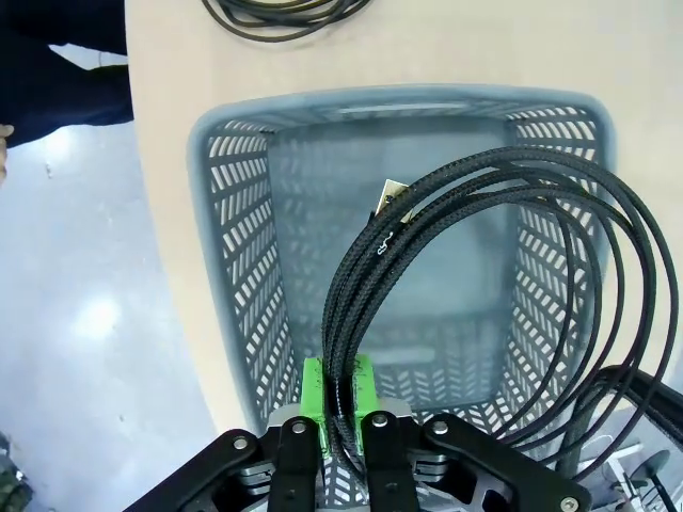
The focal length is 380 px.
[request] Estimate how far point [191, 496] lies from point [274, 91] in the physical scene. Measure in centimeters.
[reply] 27.4 centimeters
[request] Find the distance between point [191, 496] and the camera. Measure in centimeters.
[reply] 7.9 centimeters
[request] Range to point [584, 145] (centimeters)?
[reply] 18.5 centimeters
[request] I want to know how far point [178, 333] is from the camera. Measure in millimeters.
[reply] 1313 millimeters
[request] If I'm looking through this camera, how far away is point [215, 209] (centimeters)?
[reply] 19.1 centimeters
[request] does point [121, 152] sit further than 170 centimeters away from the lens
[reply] nope
